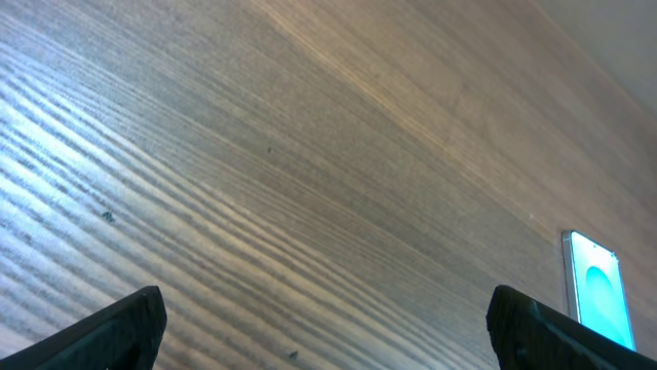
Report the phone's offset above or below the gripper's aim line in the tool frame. Down 5.5 in
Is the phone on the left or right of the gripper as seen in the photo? Right
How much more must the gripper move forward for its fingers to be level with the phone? 5.1 in
